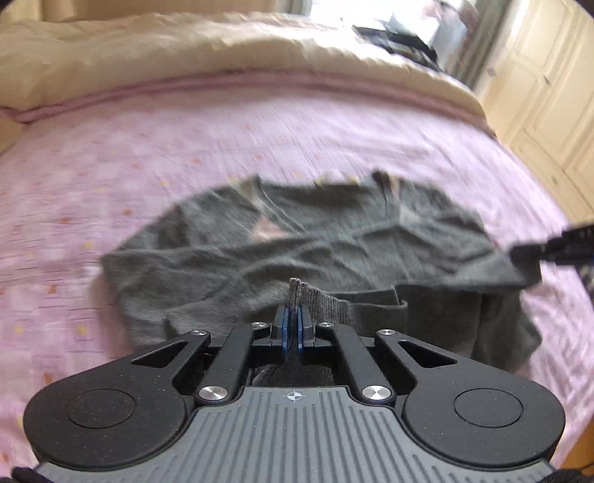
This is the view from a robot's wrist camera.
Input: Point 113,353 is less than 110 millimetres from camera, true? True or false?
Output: false
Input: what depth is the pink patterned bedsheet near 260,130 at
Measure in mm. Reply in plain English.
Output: 404 millimetres or so.
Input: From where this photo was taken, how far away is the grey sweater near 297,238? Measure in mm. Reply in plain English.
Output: Around 265 millimetres.
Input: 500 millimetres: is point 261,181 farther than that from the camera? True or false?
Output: false
